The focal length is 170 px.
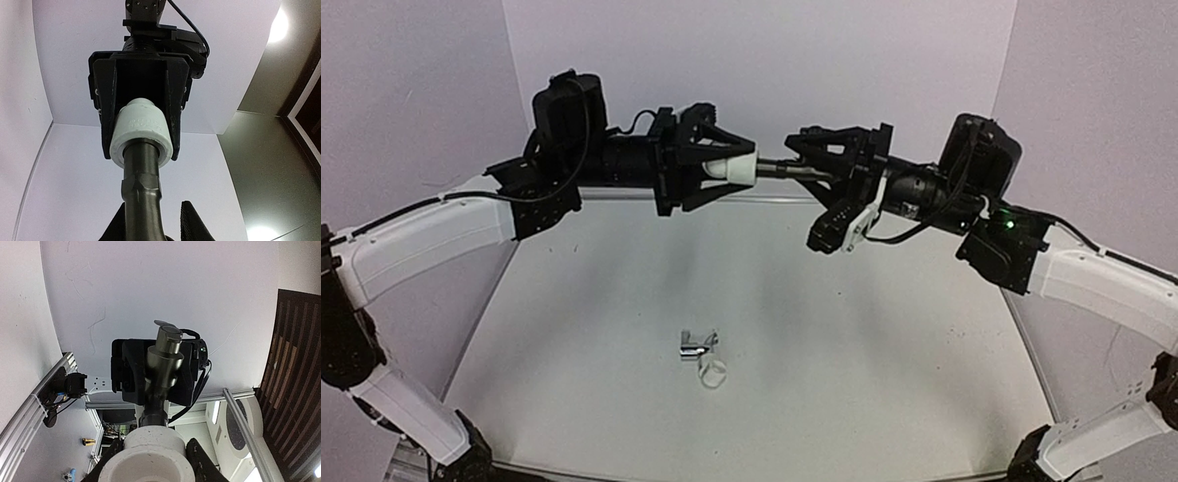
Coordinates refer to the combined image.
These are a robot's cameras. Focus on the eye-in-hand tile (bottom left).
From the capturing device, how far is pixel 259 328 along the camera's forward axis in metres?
0.655

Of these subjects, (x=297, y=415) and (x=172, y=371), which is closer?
(x=172, y=371)

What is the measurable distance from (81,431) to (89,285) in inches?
26.13

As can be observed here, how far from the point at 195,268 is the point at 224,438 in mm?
4559

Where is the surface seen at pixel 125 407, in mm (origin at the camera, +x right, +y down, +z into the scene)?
(-153, 244, 824)

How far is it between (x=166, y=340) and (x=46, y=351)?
60.5 centimetres

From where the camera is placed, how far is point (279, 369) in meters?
1.928

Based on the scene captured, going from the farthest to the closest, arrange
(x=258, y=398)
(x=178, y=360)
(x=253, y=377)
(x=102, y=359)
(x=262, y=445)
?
(x=258, y=398) → (x=262, y=445) → (x=253, y=377) → (x=102, y=359) → (x=178, y=360)

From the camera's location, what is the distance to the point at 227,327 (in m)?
0.658

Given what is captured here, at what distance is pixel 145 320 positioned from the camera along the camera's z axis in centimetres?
64.9

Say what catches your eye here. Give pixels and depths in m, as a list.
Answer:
- faucet [164, 364]: 0.123 m
- fitting [150, 454]: 0.067 m

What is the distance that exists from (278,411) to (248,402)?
0.599 metres

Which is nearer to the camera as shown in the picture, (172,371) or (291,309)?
(172,371)

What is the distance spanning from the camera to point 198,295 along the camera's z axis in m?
0.603

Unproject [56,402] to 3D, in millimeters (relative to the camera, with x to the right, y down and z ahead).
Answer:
(-382, 168, 568)

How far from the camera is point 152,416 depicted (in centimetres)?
10.8

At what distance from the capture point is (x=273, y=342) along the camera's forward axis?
2008 mm

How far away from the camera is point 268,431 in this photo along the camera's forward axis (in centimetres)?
211.8
